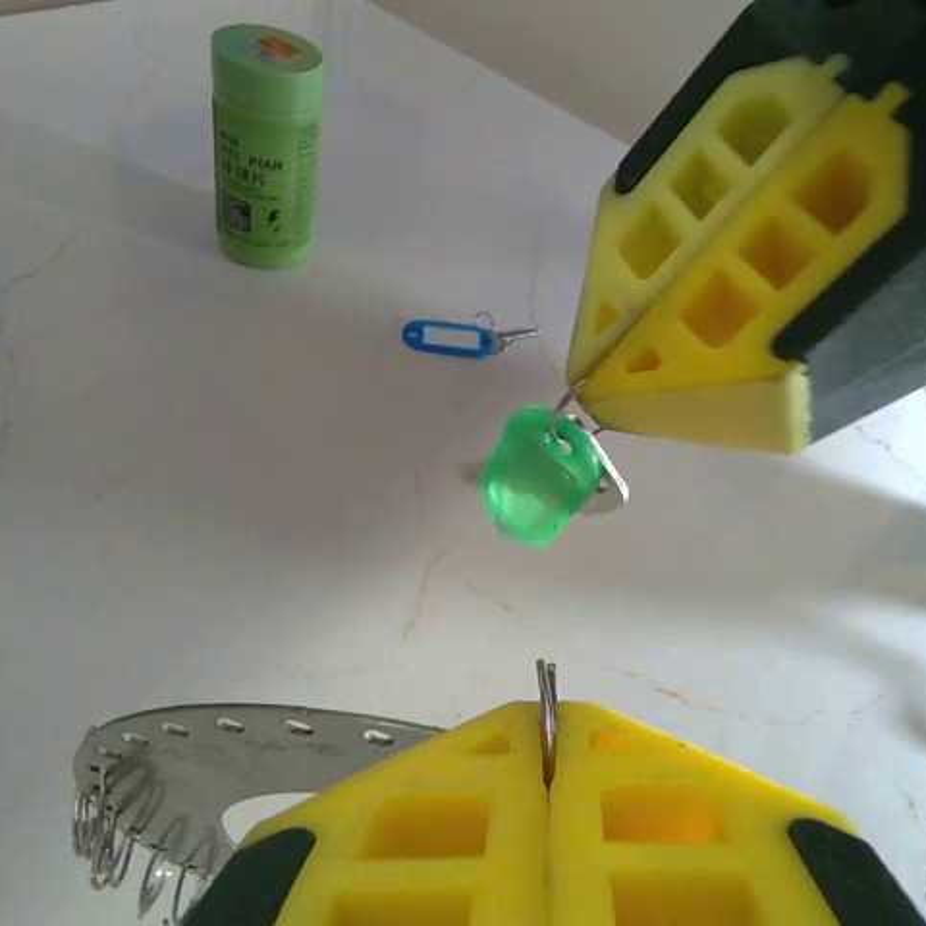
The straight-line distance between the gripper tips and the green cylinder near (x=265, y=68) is 34.1 centimetres.
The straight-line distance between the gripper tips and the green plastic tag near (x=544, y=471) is 5.8 centimetres.
